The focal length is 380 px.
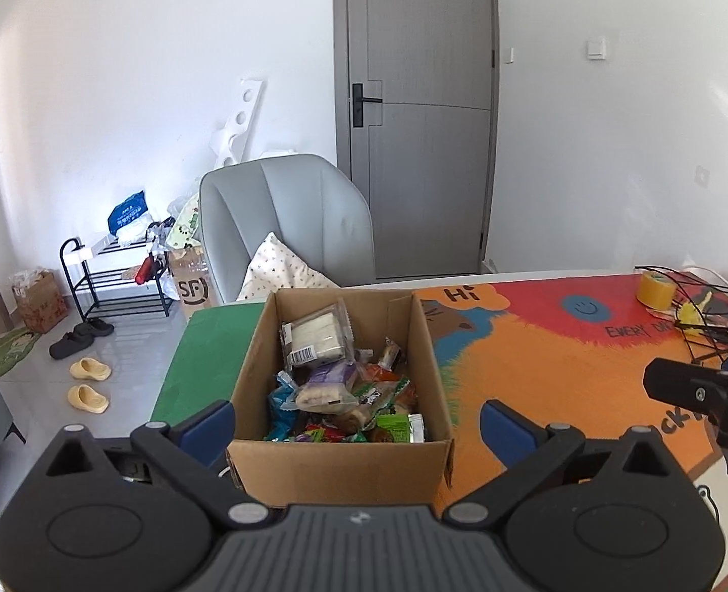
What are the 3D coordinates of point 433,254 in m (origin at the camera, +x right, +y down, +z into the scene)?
(0.415, -0.248, 2.221)

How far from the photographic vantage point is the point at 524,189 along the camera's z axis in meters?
1.690

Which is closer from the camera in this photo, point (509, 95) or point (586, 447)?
point (586, 447)

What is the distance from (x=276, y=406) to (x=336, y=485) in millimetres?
107

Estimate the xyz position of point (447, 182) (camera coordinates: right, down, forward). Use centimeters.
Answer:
(46.7, -63.7, 200.9)

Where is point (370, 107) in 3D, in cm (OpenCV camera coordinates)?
(3.7, -96.1, 175.3)

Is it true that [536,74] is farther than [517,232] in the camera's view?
No

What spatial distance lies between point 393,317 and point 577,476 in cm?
33.0

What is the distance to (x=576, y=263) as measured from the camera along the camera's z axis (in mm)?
1352

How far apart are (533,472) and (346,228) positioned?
97.4 centimetres

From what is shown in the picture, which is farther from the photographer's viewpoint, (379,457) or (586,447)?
(379,457)

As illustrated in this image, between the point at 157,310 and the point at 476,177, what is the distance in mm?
1998

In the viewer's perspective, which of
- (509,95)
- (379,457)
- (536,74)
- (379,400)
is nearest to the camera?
(379,457)

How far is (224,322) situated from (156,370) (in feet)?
4.232

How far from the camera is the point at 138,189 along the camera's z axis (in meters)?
1.748

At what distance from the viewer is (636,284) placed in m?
0.645

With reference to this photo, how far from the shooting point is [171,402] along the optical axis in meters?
0.384

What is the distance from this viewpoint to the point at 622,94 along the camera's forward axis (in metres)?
0.913

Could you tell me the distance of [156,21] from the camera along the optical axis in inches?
52.10

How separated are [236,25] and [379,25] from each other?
71.5 cm

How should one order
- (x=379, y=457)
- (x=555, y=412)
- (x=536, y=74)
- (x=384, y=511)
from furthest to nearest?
(x=536, y=74) → (x=555, y=412) → (x=379, y=457) → (x=384, y=511)

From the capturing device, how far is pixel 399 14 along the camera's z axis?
152.1 centimetres

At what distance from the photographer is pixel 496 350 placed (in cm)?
47.1
